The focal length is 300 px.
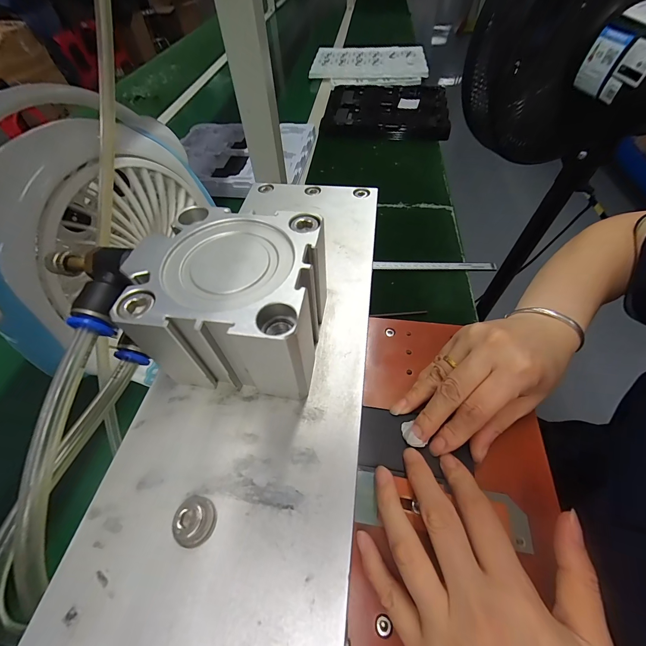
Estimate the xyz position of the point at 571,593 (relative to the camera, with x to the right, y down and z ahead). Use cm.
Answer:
(12.7, 13.8, 15.4)

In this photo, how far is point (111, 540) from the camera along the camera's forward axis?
0.280 feet

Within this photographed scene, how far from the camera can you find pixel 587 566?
0.507ft

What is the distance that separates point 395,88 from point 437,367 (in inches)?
38.07

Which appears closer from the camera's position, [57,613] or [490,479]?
[57,613]

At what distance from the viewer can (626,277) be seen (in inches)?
11.85

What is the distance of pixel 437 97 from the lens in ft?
2.70

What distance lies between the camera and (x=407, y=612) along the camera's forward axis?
0.16 meters

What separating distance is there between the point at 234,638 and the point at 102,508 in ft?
0.17

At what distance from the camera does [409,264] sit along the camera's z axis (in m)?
0.48

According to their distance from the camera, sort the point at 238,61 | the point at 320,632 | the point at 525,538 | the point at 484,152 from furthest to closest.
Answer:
1. the point at 484,152
2. the point at 238,61
3. the point at 525,538
4. the point at 320,632

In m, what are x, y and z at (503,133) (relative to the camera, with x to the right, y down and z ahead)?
(0.302, -0.317, 0.502)

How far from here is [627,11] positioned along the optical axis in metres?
0.36

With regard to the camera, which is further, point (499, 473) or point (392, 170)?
point (392, 170)

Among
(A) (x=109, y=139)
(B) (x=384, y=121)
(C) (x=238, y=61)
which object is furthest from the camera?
(B) (x=384, y=121)

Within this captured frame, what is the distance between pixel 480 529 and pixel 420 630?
58 millimetres

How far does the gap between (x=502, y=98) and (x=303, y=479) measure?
62.3 cm

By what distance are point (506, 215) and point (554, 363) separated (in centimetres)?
52.0

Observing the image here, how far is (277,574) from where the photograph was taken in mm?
80

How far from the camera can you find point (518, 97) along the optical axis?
0.46m

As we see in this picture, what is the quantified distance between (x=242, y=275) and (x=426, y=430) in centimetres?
18.0

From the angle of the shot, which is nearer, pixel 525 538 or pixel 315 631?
pixel 315 631

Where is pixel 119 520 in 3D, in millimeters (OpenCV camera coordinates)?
(-60, 58, 88)
